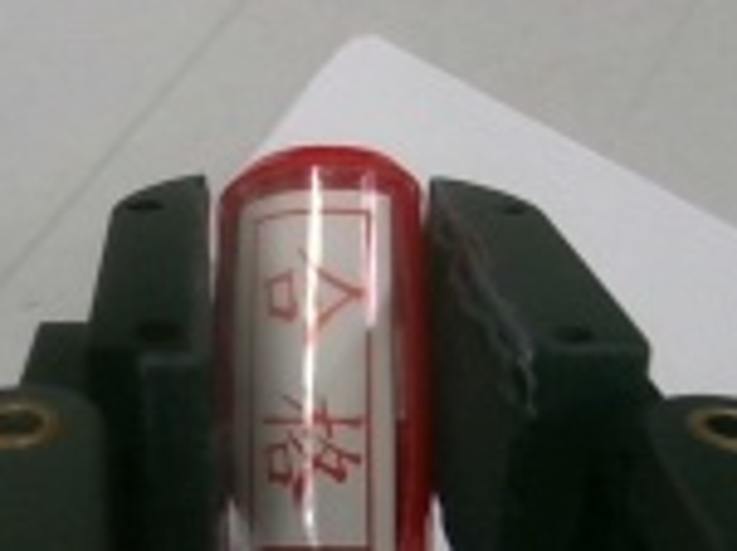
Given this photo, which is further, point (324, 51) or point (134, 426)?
point (324, 51)

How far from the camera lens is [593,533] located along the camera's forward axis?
89mm

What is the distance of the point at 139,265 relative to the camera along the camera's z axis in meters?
0.10

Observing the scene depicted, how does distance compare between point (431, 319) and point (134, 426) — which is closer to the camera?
point (134, 426)

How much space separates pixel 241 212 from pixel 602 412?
0.146ft

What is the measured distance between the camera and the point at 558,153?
247mm

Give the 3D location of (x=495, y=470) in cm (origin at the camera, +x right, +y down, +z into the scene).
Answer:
(1.0, 1.6, 9.0)

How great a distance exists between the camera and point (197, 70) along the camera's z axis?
0.24m

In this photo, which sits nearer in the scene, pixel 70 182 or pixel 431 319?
pixel 431 319

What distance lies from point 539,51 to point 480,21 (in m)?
0.02

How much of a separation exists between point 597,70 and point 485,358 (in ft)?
0.60

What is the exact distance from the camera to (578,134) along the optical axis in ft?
0.82

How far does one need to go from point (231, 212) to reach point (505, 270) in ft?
0.10

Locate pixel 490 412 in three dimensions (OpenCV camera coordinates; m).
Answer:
(0.010, 0.012, 0.091)

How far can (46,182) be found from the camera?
0.731ft

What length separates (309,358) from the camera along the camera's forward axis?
0.341 feet

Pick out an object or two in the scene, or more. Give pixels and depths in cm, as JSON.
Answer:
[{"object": "small red stamp", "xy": [324, 382], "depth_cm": 10.4}, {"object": "sheet", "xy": [719, 275], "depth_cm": 23.8}]

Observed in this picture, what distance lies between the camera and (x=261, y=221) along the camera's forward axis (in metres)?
0.11
